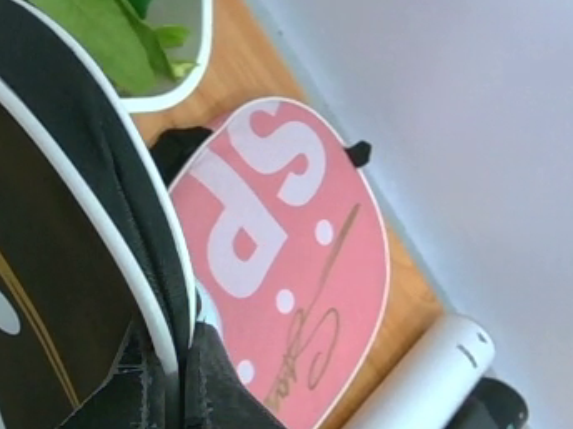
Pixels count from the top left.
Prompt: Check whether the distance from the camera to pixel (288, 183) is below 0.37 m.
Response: No

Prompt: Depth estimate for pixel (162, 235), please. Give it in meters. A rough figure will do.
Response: 0.12 m

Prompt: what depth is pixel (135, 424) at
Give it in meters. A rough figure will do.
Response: 0.09 m

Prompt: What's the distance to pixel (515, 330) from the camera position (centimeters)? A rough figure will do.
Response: 78 cm

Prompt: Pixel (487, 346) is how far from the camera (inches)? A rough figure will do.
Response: 27 in

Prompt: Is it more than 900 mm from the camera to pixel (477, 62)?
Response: No

